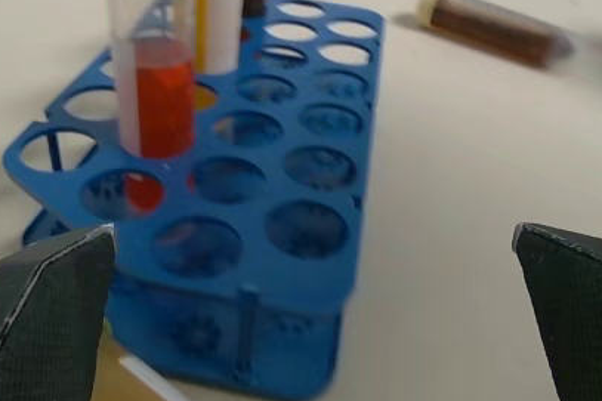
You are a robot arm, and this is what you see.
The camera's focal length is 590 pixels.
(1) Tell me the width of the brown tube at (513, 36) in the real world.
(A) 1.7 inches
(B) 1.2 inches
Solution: (B) 1.2 inches
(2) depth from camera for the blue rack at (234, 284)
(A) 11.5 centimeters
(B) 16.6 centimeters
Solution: (B) 16.6 centimeters
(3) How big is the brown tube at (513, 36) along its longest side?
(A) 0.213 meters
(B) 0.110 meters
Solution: (B) 0.110 meters
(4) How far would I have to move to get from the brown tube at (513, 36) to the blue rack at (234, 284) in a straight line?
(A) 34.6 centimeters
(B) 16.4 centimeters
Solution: (A) 34.6 centimeters
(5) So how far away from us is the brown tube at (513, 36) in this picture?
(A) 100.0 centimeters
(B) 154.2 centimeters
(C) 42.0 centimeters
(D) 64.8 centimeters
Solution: (C) 42.0 centimeters
